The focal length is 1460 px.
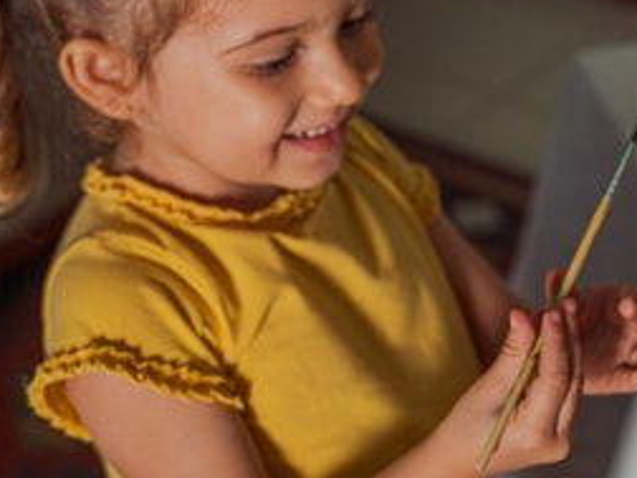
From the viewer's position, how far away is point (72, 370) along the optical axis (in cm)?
72

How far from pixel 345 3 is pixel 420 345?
0.67 feet

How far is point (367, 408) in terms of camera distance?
80 centimetres

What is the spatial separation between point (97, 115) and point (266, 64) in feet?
0.53

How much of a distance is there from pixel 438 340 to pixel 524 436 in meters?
0.23

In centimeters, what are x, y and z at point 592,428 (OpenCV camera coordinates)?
(22, 15, 118)

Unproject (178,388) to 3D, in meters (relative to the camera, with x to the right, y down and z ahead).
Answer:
(-0.07, 0.07, 0.72)

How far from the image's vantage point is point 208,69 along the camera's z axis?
75cm

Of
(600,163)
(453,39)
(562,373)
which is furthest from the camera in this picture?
(453,39)

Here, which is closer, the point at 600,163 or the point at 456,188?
the point at 600,163

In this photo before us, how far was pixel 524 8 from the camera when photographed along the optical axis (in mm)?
2423

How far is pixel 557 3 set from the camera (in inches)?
96.0

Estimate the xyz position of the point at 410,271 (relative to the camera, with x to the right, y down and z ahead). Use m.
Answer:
(0.05, 0.02, 0.86)

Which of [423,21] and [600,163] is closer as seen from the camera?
[600,163]

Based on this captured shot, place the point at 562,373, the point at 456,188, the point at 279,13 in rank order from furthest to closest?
the point at 456,188, the point at 279,13, the point at 562,373

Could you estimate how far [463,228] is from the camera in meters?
1.88

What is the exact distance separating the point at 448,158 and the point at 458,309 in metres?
1.13

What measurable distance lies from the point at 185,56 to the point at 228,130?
43mm

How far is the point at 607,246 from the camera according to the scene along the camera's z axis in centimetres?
127

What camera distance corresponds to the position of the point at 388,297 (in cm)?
83

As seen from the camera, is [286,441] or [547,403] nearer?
[547,403]

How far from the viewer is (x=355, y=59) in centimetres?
79

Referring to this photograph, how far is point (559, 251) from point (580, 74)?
174 millimetres
